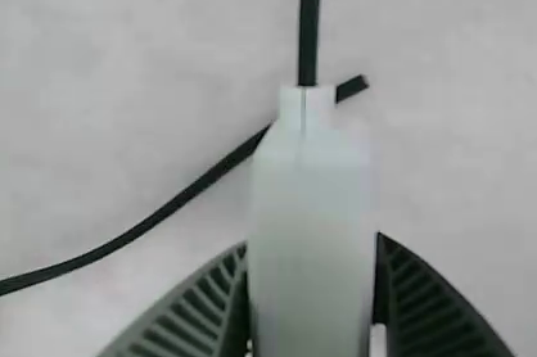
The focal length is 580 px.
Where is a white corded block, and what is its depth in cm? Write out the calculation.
Position in the image: (311, 243)
Endpoints: (248, 248), (374, 248)
Size in pixels = 374 - 248 = 126 px
Physical size ~ 2.3 cm
Distance from the camera = focal length * physical size / size in pixels = 580 * 2.3 / 126 = 10.6 cm
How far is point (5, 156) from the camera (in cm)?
13.8
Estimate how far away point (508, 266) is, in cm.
16.4
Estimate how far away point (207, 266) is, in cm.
11.5
